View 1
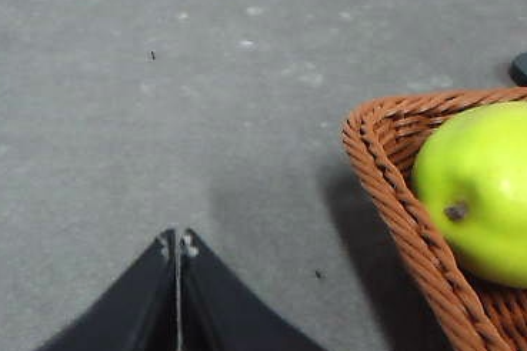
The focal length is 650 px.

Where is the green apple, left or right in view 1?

right

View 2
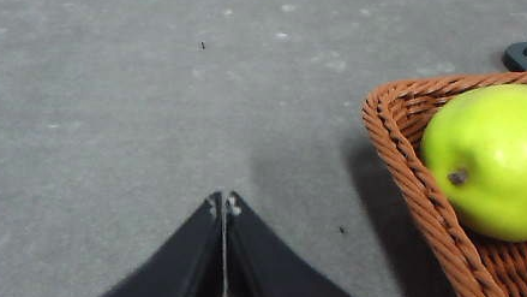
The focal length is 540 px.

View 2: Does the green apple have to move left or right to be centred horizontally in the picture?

left

